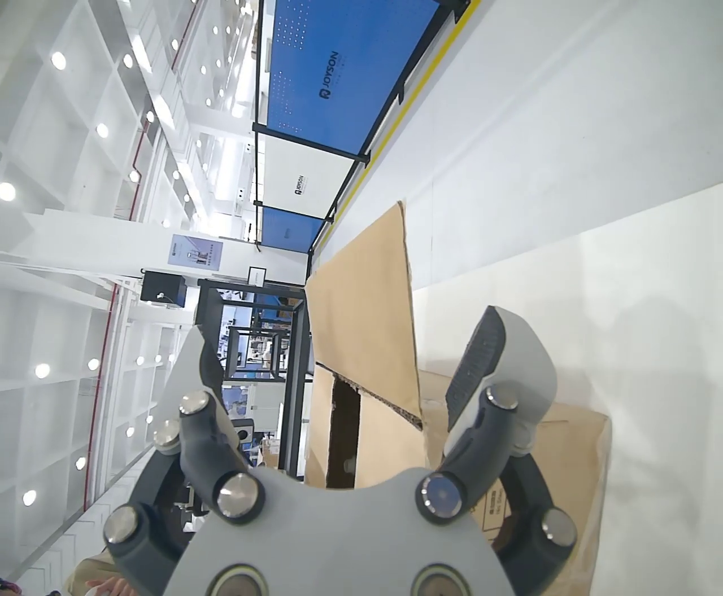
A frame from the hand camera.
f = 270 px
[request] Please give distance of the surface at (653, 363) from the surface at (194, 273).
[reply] ~388 centimetres
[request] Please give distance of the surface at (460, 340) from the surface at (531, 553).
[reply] ~31 centimetres
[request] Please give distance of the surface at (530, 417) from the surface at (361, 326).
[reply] ~13 centimetres
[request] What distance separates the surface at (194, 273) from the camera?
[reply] ~334 centimetres
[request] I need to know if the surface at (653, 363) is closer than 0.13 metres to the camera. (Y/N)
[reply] N
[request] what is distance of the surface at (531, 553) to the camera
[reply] ~6 centimetres
